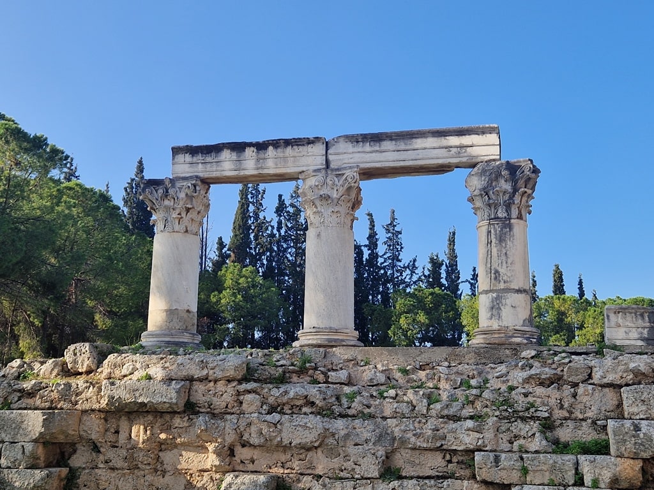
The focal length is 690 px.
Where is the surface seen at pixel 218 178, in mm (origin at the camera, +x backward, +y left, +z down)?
(-15297, 2395, -1463)

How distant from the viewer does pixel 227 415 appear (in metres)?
11.0

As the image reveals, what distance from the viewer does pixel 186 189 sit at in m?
15.2

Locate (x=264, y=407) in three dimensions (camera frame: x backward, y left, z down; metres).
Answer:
(-10.95, 0.99, 2.58)

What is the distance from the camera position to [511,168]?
13703 mm

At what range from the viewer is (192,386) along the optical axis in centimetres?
1130

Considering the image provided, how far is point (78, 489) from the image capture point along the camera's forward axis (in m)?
11.1

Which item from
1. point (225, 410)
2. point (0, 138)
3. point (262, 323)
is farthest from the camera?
point (262, 323)

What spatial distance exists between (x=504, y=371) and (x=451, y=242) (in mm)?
38697

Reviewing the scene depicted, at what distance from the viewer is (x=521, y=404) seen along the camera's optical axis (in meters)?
10.3

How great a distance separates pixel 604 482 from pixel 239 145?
984cm

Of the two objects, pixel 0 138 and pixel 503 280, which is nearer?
pixel 503 280

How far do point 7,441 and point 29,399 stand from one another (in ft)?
2.60

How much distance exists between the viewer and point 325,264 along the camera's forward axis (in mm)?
13891

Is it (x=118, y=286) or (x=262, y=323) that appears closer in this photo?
(x=118, y=286)

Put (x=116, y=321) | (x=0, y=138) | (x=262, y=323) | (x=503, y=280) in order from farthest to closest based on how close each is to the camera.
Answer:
1. (x=262, y=323)
2. (x=116, y=321)
3. (x=0, y=138)
4. (x=503, y=280)

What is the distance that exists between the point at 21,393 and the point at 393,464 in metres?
6.37

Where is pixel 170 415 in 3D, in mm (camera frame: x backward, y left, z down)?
(-11133, 2515, 2751)

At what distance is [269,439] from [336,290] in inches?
153

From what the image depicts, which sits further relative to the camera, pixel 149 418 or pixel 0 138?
pixel 0 138

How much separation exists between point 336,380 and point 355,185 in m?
4.57

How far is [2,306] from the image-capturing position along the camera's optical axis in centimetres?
2411

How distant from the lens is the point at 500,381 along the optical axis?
10.8 metres
